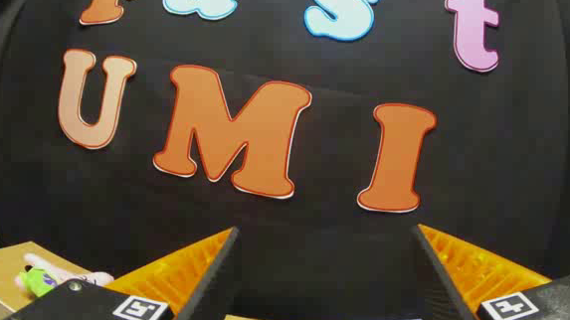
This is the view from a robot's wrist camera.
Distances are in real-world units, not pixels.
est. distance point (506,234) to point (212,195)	83.2cm
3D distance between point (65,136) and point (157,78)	38.0cm
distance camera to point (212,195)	80.9cm
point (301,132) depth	80.6cm
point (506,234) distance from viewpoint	78.6cm
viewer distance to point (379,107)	81.1cm
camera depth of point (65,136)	84.1cm
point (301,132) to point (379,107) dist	21.6cm
